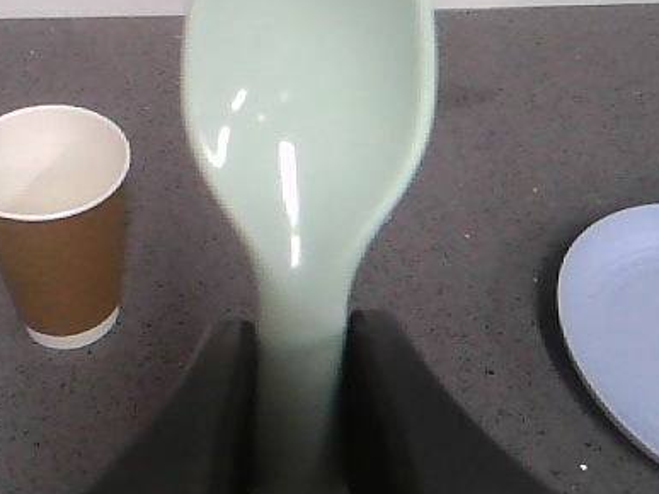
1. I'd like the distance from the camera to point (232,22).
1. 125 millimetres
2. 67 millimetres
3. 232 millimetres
1. 125 millimetres
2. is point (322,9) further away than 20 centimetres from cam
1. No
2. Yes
1. No
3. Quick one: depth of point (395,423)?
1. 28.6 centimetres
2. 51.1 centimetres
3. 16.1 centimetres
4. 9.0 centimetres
4. 9.0 centimetres
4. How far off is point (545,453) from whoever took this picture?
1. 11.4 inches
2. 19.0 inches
2. 19.0 inches
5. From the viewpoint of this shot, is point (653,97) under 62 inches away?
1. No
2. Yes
2. Yes
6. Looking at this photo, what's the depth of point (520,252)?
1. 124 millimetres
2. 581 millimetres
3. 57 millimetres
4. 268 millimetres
2. 581 millimetres
